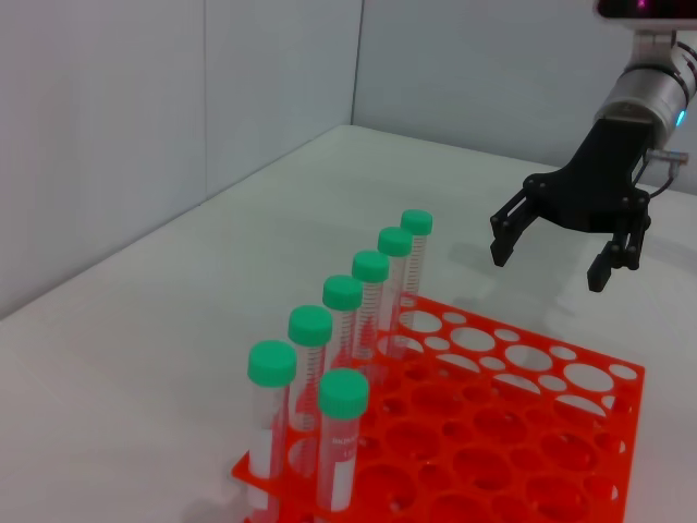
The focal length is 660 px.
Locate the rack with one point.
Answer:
[523, 437]

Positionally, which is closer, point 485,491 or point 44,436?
point 485,491

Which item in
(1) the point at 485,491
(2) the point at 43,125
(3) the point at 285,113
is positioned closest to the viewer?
(1) the point at 485,491

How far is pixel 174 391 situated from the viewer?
16.98 inches

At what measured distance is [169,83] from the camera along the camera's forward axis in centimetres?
58.6

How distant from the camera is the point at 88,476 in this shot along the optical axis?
36.5 cm

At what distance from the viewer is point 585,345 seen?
0.533m

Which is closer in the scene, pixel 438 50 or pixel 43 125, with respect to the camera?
pixel 43 125

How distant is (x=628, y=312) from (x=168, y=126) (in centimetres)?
44.2

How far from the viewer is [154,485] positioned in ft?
1.195

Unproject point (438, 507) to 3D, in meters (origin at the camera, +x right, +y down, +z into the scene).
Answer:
(0.045, 0.113, 0.309)

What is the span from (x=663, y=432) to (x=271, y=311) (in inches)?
11.50

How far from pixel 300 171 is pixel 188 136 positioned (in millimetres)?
183

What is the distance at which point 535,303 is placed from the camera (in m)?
0.582

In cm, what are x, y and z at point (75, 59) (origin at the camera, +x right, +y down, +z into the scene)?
(-19.1, -14.7, 48.1)

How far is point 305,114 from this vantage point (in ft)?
2.798

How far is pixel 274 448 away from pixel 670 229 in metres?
0.624

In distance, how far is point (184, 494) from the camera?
0.362m
